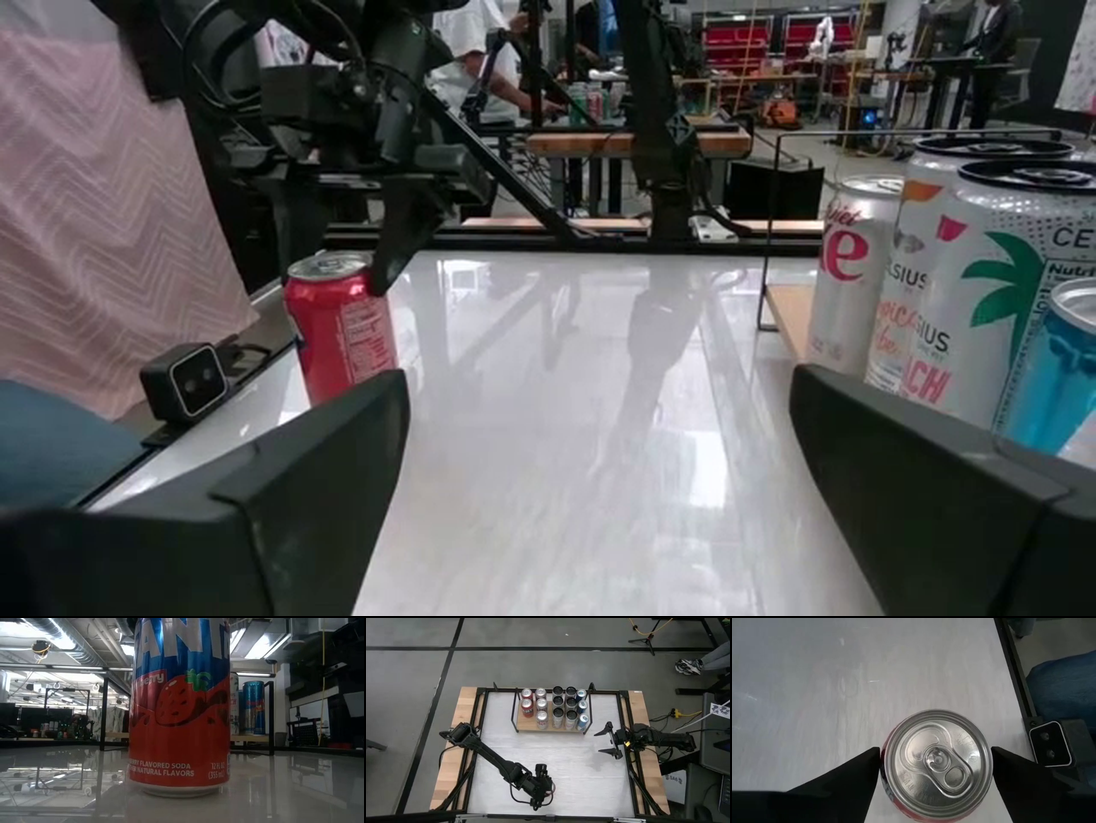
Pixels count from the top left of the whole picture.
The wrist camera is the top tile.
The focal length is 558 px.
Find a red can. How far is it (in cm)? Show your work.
Location: (340, 322)
Opposite edges: (299, 333), (387, 310)
Size in the image = √((387 − 299)² + (333 − 310)²) = 91 px
Real size ≈ 5.6 cm
Distance from the camera = focal length × real size / size in the image = 558 × 5.6 / 91 = 34.3 cm
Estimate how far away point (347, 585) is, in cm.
8.3
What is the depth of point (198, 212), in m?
2.397
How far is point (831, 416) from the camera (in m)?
0.094
